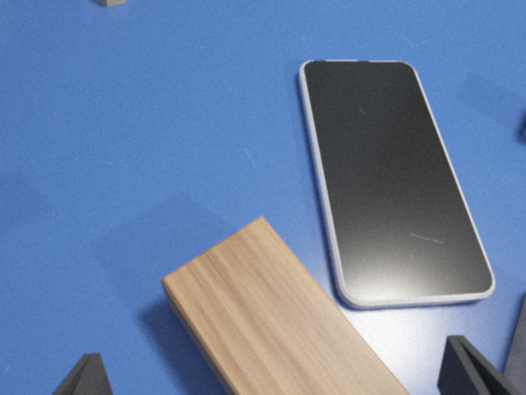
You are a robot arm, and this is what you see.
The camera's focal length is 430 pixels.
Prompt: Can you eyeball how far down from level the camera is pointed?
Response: Approx. 59°.

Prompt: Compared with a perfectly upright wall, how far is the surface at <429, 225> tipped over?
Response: Approx. 90°.

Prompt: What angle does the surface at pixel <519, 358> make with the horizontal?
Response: Approx. 90°.

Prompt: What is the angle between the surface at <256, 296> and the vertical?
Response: Approx. 90°.

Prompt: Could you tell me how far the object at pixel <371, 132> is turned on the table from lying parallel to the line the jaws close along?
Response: Approx. 87°.

